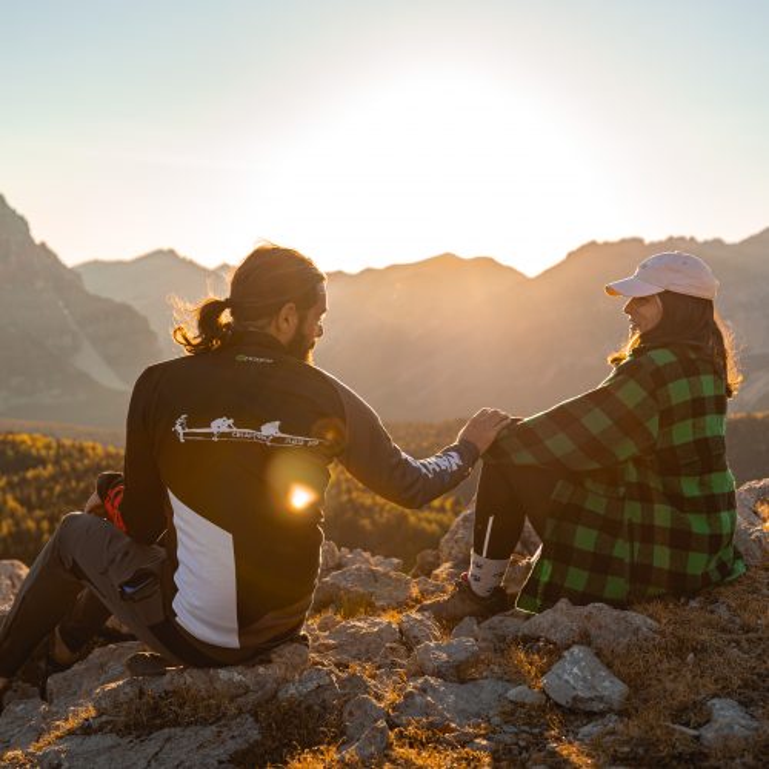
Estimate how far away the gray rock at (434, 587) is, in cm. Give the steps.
Edges: (415, 584), (449, 584)
Real span ~ 32.1 cm
Span in pixels = 449 - 415 = 34 px
Focal length ~ 710 px
Depth = focal length * real span / span in pixels = 710 * 32.1 / 34 = 670.3 cm
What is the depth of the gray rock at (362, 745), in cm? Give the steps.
Edges: (343, 761), (388, 725)
Real span ~ 23.9 cm
Span in pixels = sqrt((388 - 343)**2 + (761 - 725)**2) = 58 px
Depth = focal length * real span / span in pixels = 710 * 23.9 / 58 = 292.6 cm
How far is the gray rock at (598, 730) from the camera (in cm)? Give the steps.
Edges: (576, 738), (620, 719)
Real span ~ 20.6 cm
Span in pixels = sqrt((620 - 576)**2 + (738 - 719)**2) = 48 px
Depth = focal length * real span / span in pixels = 710 * 20.6 / 48 = 304.7 cm
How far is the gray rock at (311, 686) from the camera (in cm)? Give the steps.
Edges: (277, 695), (338, 685)
Real span ~ 30.3 cm
Span in pixels = sqrt((338 - 277)**2 + (695 - 685)**2) = 62 px
Depth = focal length * real span / span in pixels = 710 * 30.3 / 62 = 347.0 cm
